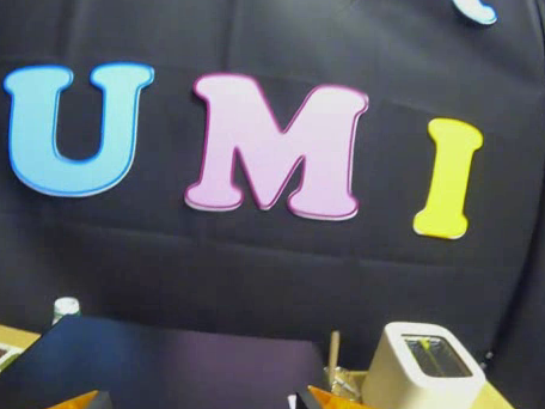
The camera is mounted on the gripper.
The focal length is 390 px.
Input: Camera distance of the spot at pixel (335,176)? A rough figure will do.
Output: Approximately 88 cm.
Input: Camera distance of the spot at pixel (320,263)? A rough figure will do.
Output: Approximately 90 cm.
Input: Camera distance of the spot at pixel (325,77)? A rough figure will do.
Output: Approximately 85 cm.
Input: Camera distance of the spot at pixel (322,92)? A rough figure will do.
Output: Approximately 86 cm.
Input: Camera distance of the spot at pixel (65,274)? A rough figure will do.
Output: Approximately 80 cm.
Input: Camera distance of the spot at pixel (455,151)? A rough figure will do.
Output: Approximately 92 cm.
